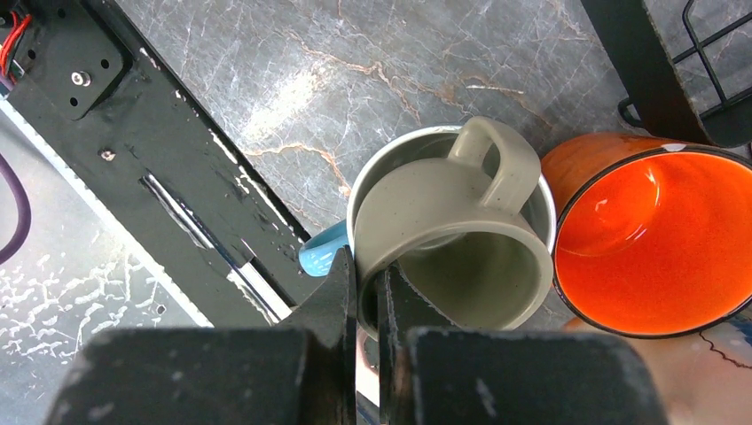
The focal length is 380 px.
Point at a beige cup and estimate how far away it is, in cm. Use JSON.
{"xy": [440, 221], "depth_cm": 11.1}
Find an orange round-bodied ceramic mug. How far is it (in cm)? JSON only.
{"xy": [654, 194], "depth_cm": 22.4}
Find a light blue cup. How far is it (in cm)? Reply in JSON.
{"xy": [322, 243], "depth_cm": 19.4}
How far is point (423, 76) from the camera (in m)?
0.23
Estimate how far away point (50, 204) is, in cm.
30.9
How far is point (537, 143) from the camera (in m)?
0.23
